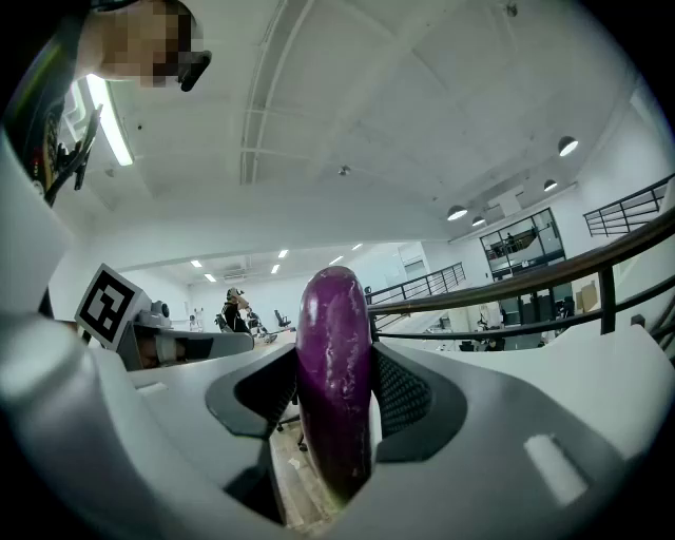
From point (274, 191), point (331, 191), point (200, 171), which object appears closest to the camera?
point (200, 171)

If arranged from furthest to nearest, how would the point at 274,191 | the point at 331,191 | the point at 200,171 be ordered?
the point at 331,191, the point at 274,191, the point at 200,171

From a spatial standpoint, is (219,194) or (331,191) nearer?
(219,194)

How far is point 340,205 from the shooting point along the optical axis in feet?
10.825

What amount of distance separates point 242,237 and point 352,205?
2416 millimetres

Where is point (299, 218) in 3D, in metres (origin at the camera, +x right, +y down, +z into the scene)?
(-0.705, -0.903, 2.783)

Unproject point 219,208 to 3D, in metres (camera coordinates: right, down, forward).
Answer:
(-1.872, -0.956, 2.106)

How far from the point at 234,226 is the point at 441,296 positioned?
2.715 m

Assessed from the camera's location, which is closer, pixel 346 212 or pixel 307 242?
pixel 307 242

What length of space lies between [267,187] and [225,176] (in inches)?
29.60

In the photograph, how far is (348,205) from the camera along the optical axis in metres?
3.414

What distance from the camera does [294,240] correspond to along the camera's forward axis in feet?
8.764

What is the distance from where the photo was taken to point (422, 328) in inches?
152.64

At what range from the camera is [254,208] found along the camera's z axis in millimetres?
2397

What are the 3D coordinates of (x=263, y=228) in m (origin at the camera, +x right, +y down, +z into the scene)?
(-1.217, -0.654, 2.419)

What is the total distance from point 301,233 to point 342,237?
87.0 cm

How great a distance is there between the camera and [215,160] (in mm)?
1769

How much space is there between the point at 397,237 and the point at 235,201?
3.802m

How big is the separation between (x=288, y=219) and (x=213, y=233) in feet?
4.074

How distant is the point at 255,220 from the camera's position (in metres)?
2.376

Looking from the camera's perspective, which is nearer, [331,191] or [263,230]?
[263,230]

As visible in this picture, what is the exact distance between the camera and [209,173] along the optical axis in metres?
1.905

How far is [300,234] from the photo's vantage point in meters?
2.744
